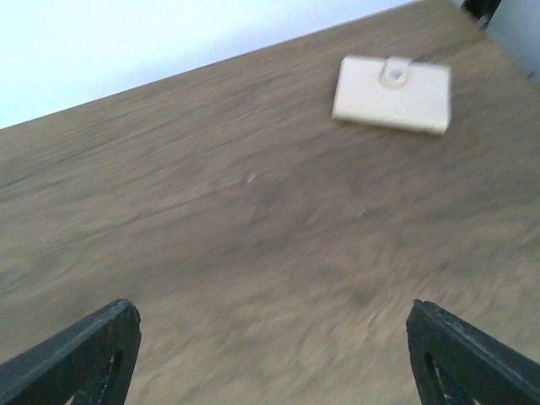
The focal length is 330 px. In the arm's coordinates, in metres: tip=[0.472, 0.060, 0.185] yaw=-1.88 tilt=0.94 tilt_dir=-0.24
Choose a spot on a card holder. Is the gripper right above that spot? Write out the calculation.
Card holder: pixel (392, 94)
Going straight down, the gripper lands at: (295, 356)
Offset right in the picture ≈ 0.103 m
Offset up in the picture ≈ 0.230 m
Picture right, in the arm's axes = (cos(yaw), sin(yaw)) = (cos(-1.88), sin(-1.88)) = (-0.304, -0.953)
Picture up, in the arm's axes = (-sin(yaw), cos(yaw)) = (0.953, -0.304)
Move = offset right × picture right + offset up × picture up = 0.103 × (-0.304, -0.953) + 0.230 × (0.953, -0.304) = (0.188, -0.168) m
Target = tip + move = (0.472, 0.060) + (0.188, -0.168) = (0.660, -0.108) m
Length of the move = √(0.188² + (-0.168)²) = 0.252 m
Lined up (within 0.02 m)? 0.252 ≥ 0.02, so no
